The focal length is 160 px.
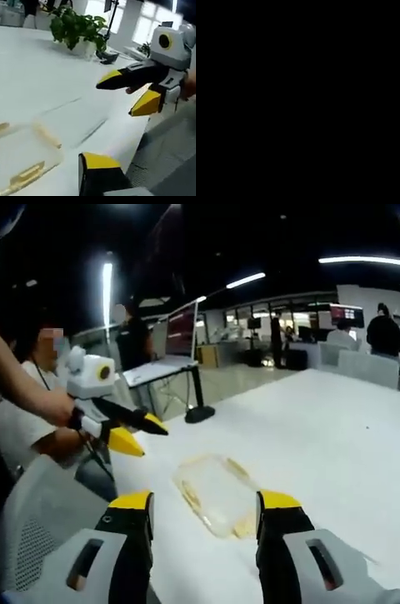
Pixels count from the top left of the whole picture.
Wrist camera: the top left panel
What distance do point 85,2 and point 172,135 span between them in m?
6.52

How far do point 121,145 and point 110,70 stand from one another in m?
0.65

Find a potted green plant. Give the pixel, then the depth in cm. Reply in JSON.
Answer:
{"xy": [78, 30], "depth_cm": 83.4}

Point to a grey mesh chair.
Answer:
(185,158)

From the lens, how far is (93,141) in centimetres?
34.9

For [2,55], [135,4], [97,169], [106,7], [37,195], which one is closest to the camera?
[97,169]

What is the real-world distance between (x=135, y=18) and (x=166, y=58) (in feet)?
19.76

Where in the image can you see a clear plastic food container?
(9, 153)

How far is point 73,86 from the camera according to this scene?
55.5 cm

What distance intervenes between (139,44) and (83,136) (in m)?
5.83

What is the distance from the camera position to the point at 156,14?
5202mm

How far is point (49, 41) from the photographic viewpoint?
3.410 ft

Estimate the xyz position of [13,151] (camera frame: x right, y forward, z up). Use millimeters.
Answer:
(-130, 227, -92)

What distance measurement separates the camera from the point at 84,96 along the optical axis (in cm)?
51.9

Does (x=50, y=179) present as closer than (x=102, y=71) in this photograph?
Yes

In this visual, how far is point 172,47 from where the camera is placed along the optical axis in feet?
0.84

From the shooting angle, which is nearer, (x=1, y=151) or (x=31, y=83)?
(x=1, y=151)

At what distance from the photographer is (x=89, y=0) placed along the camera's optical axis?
18.359ft

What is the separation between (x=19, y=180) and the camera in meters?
0.17

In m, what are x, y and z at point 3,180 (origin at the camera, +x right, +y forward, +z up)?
(-0.119, 0.178, -0.121)
